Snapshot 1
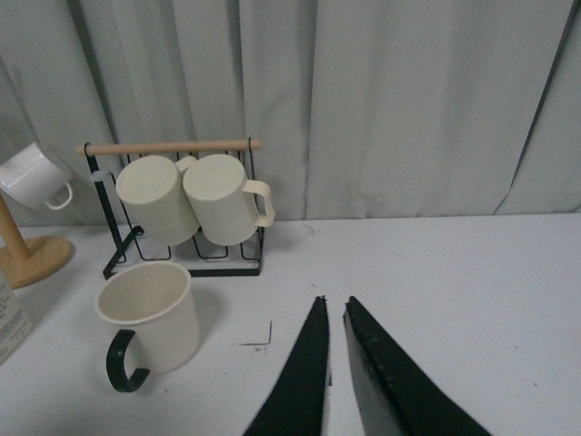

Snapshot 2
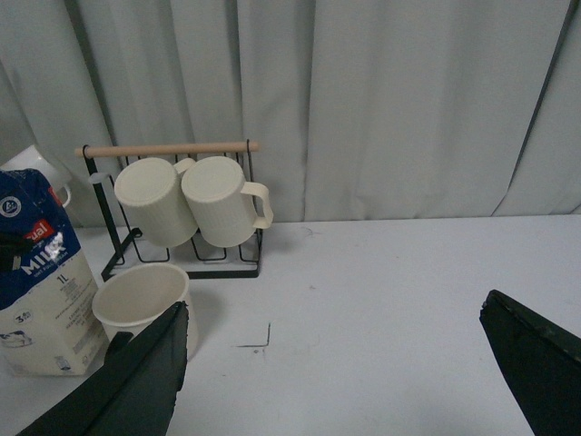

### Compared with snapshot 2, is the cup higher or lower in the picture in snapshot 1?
lower

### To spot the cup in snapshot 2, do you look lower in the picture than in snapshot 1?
no

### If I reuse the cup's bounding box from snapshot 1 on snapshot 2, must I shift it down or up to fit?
up

